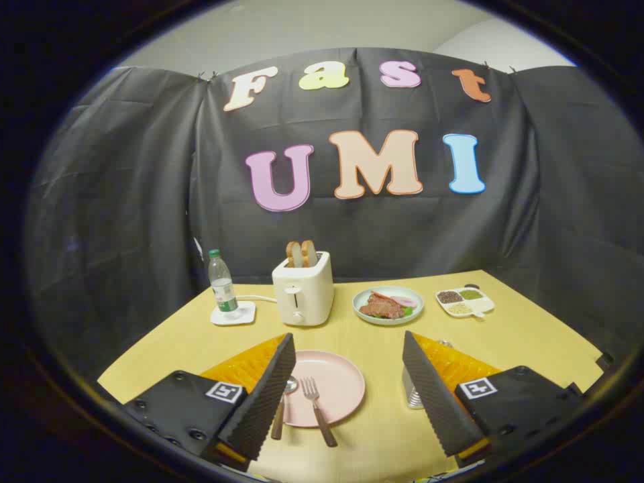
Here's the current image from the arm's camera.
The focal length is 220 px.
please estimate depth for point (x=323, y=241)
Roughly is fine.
The camera's distance to point (x=323, y=241) comes out to 35 in.

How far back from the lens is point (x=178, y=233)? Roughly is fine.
In this image, the depth of point (x=178, y=233) is roughly 34 in.

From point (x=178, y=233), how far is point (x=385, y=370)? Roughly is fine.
Between point (x=178, y=233) and point (x=385, y=370), the distance is 39 in.

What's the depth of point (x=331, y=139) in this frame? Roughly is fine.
In this image, the depth of point (x=331, y=139) is roughly 32 in.

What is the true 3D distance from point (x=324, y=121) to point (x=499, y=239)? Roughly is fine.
Going straight from point (x=324, y=121) to point (x=499, y=239) covers 38 in.

